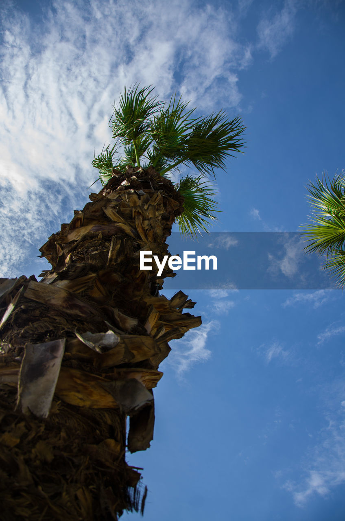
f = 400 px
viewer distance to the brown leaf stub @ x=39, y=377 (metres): 0.70
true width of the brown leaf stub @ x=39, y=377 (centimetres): 7
